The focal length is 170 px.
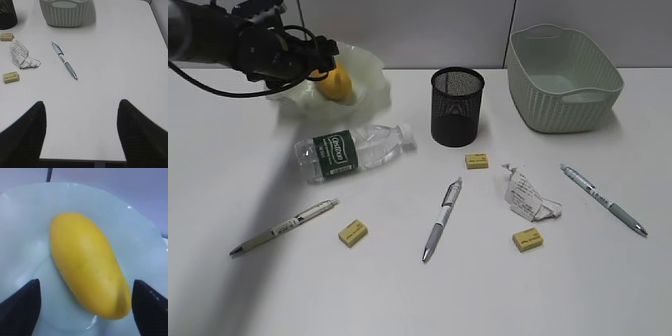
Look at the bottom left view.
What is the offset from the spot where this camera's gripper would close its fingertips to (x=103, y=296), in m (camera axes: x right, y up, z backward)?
(0.013, -0.006, -0.010)

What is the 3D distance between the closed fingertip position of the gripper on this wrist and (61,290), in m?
0.07

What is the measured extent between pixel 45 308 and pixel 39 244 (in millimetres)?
64

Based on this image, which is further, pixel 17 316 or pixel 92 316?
pixel 92 316

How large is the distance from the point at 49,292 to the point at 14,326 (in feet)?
0.32

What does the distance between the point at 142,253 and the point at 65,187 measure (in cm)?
11.1

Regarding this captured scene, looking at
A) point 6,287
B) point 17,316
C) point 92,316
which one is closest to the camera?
point 17,316

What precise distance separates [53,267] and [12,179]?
11.1cm

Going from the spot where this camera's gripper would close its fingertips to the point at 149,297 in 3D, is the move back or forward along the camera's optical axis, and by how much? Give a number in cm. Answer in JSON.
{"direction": "back", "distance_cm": 2.8}

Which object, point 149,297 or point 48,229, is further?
point 48,229

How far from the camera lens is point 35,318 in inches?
4.32

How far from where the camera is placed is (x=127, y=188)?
191 mm

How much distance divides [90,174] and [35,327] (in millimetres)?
159

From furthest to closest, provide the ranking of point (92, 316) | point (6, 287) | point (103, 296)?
point (92, 316) → point (6, 287) → point (103, 296)

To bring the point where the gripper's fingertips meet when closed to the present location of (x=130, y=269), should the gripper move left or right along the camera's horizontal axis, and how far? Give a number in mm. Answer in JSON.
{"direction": "right", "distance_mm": 51}

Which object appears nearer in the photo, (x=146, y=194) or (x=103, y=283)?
(x=103, y=283)

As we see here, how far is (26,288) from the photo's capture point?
0.10 meters

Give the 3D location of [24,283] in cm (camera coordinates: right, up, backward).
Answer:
(-5.9, -3.1, -17.2)

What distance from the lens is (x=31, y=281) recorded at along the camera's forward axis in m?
0.11

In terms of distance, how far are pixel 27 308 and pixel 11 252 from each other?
0.08 m

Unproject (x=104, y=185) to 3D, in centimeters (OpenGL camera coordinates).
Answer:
(2.3, 7.4, -19.0)

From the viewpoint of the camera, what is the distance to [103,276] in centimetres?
13.6

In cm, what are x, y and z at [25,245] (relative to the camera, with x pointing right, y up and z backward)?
(-5.7, 0.7, -16.7)

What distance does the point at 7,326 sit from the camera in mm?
73

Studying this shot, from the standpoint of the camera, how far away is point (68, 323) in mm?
172

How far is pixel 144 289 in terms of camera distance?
10.1 centimetres

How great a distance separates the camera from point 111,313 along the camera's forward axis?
13.2 centimetres
